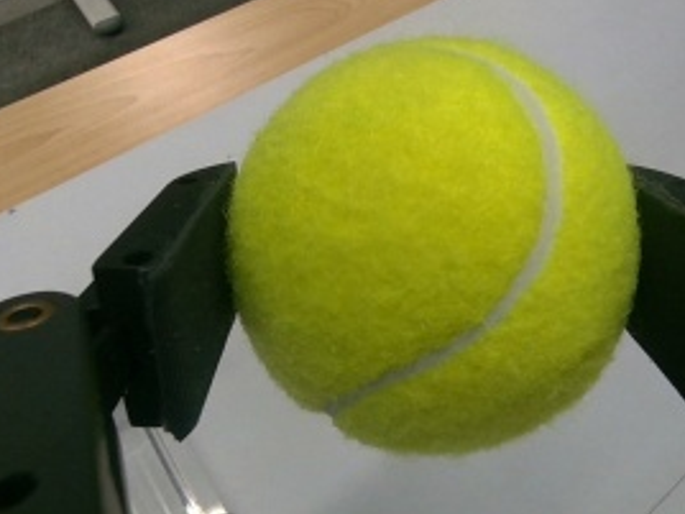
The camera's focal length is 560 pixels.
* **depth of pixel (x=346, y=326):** 8.2 cm
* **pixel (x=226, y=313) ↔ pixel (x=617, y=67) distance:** 33.6 cm
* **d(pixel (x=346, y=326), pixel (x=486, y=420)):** 2.6 cm
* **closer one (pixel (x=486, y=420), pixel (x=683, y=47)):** Pixel (x=486, y=420)
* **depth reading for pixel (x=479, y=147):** 7.7 cm
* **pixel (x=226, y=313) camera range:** 10.2 cm
